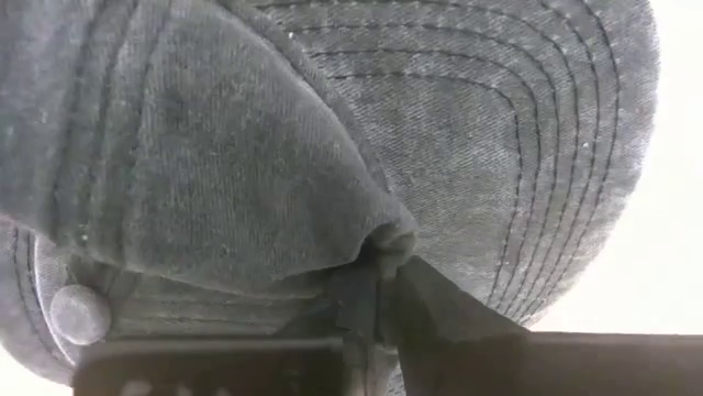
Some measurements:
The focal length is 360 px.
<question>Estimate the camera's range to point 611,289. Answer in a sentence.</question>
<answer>The camera is 0.208 meters from point 611,289.</answer>
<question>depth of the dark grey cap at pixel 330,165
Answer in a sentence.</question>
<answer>It's about 0.086 meters away.</answer>
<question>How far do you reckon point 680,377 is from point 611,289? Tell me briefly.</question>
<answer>Approximately 0.213 meters.</answer>
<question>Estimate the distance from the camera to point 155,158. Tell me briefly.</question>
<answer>0.080 meters from the camera.</answer>
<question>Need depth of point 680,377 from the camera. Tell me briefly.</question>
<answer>Roughly 0.036 meters from the viewpoint.</answer>
